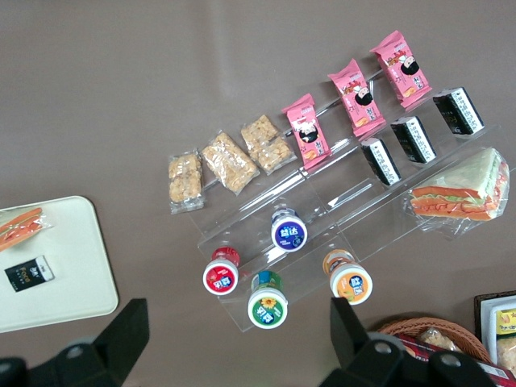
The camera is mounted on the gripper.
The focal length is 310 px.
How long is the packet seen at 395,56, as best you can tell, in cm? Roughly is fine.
~12 centimeters
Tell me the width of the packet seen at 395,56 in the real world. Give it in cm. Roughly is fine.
~5 centimeters
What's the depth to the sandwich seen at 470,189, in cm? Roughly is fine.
~39 centimeters
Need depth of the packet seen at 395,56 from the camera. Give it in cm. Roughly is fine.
~54 centimeters
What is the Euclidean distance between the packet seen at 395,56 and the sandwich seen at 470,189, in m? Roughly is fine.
~0.28 meters
